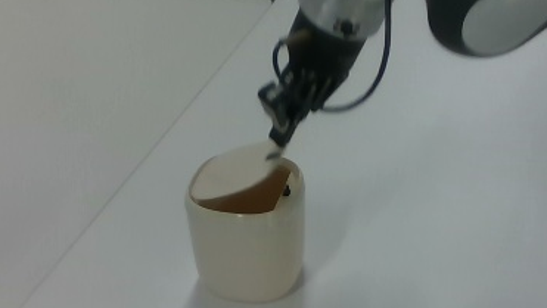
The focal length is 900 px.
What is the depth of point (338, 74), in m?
0.895
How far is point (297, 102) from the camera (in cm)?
94.5
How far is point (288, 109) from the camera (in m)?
0.969
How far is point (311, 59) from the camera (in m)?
0.881
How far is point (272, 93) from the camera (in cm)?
90.6
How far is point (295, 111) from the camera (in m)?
0.948
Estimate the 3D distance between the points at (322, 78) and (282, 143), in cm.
9.4
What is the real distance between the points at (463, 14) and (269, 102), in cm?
23.3
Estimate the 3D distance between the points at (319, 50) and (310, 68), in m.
0.023
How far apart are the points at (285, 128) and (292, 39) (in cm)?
12.1
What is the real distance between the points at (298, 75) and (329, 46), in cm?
4.9
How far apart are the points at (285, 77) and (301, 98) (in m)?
0.035
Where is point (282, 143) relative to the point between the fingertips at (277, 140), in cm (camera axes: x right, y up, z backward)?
0.5, -0.4, 1.3
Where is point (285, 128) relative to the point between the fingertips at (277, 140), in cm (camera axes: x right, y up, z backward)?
0.7, 1.1, 2.8
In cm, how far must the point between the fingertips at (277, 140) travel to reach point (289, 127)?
3.4
